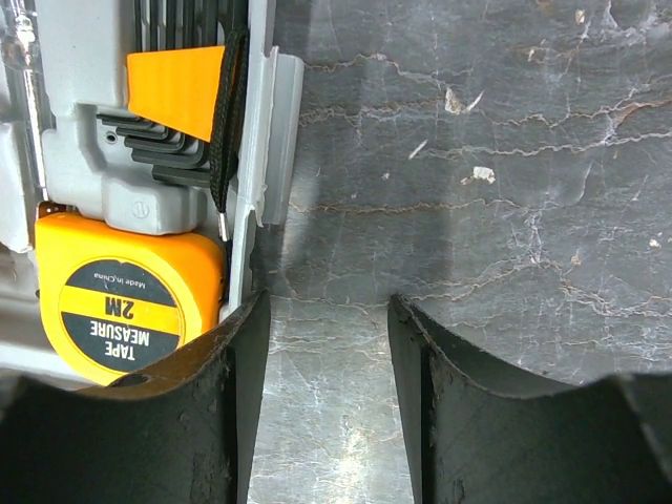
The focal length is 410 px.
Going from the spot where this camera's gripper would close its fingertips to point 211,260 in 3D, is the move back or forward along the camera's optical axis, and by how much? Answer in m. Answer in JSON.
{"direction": "back", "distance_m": 0.020}

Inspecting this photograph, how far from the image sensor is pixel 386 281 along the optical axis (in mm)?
151

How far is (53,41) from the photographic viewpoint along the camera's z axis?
11.4 cm

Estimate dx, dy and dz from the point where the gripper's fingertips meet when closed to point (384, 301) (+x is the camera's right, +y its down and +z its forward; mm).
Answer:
(21, 0, 4)

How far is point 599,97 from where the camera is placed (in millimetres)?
126

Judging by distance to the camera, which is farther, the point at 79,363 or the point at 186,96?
the point at 79,363

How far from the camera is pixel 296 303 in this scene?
157 mm

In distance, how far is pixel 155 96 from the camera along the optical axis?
0.372 feet

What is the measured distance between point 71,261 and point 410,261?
0.111 m

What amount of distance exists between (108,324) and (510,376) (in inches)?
4.76

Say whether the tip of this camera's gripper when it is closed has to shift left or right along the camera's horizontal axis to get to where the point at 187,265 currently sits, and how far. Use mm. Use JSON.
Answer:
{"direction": "left", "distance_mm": 43}

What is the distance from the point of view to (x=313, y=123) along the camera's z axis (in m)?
0.135

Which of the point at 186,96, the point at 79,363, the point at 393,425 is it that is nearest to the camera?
the point at 186,96

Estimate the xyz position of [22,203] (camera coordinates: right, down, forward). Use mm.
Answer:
(-100, -16, 130)

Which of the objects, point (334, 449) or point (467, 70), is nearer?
point (467, 70)

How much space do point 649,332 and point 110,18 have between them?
0.663 ft

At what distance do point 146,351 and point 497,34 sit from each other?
14.9 centimetres

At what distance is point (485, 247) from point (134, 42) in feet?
0.412

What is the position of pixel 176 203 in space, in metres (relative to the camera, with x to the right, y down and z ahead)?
(-0.048, -0.015, 0.125)

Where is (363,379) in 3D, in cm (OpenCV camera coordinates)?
(1.2, 5.1, 16.5)

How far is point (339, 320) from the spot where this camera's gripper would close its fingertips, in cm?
1.2

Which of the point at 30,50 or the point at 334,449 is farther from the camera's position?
the point at 334,449

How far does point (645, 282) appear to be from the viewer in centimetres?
14.4

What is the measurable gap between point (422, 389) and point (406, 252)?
0.062 meters

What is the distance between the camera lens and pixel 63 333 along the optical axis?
136mm

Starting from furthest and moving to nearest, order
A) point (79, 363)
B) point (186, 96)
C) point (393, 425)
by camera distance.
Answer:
point (393, 425), point (79, 363), point (186, 96)

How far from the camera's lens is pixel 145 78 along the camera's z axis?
0.112 meters
